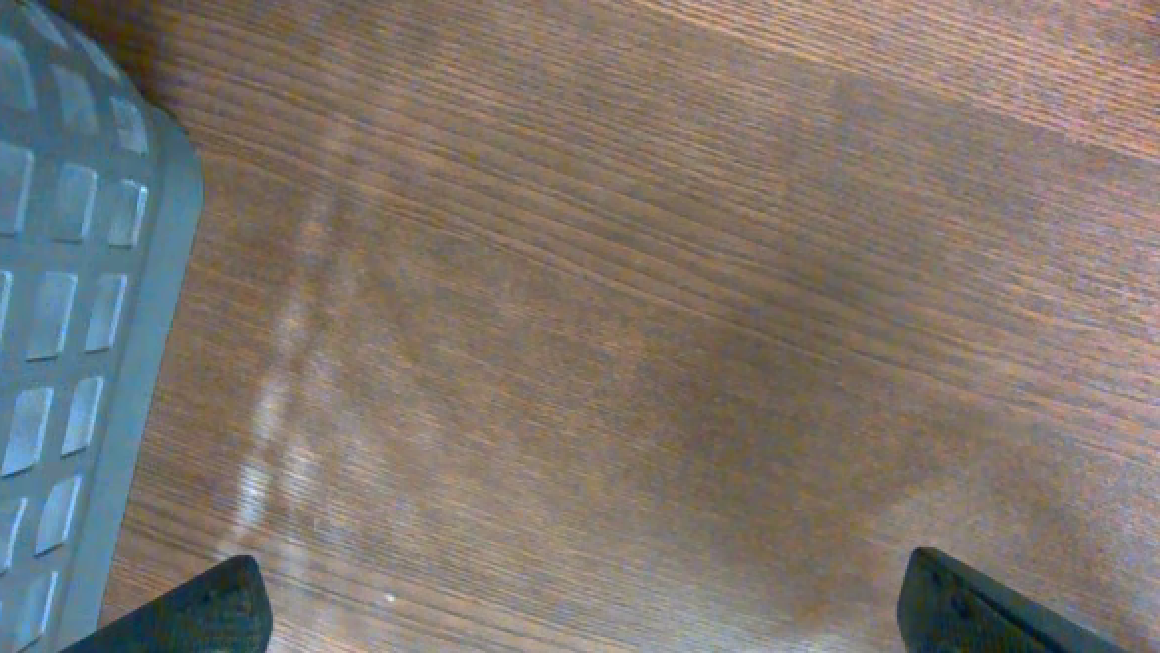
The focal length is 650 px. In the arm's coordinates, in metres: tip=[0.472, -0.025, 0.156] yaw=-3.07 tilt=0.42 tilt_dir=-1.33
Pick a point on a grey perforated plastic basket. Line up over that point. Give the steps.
Grey perforated plastic basket: at (76, 180)
Going straight down, the gripper lands at: (616, 428)
Gap right in the picture ~ -0.154 m
Gap up in the picture ~ 0.081 m
Picture right, in the arm's axes = (cos(yaw), sin(yaw)) = (cos(-3.07), sin(-3.07)) = (-0.997, -0.072)
Picture up, in the arm's axes = (-sin(yaw), cos(yaw)) = (0.072, -0.997)
Move = gap right * picture right + gap up * picture up = -0.154 * (-0.997, -0.072) + 0.081 * (0.072, -0.997) = (0.159, -0.070) m
Target = tip + move = (0.472, -0.025) + (0.159, -0.070) = (0.631, -0.095) m
Distance to move = sqrt(0.159**2 + (-0.070)**2) = 0.174 m
Lined up to begin with (within 0.02 m)? 0.174 >= 0.02, so no
